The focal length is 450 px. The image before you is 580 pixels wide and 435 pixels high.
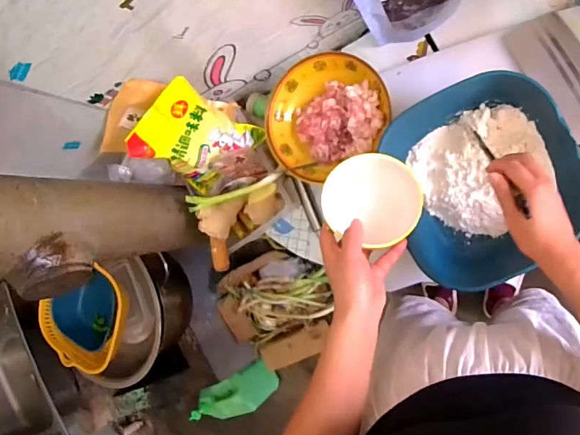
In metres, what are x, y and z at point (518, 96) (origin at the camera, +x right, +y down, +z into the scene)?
(0.299, -0.162, 0.523)

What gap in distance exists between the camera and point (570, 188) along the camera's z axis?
48.6 centimetres

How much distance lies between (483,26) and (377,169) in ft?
1.031

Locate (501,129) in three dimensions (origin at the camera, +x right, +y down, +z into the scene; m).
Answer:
(0.287, -0.122, 0.557)

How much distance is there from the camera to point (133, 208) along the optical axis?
0.600m

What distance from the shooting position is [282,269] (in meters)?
1.245

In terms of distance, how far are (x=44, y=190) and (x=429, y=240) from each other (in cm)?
50.1

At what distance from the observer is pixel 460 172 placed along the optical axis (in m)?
0.586

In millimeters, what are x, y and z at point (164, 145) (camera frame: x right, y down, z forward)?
(-172, -91, 581)

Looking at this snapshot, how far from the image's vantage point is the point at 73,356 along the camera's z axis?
0.923 m

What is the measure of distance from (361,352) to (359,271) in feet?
0.275

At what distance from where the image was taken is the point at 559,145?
49.1cm

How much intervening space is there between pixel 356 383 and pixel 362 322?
0.209ft

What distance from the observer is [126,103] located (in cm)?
57.5

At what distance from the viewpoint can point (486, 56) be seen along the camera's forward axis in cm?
58.2

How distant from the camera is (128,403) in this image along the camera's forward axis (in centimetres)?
124.9

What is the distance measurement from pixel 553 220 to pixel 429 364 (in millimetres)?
194

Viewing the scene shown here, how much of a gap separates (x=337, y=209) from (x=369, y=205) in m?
0.037
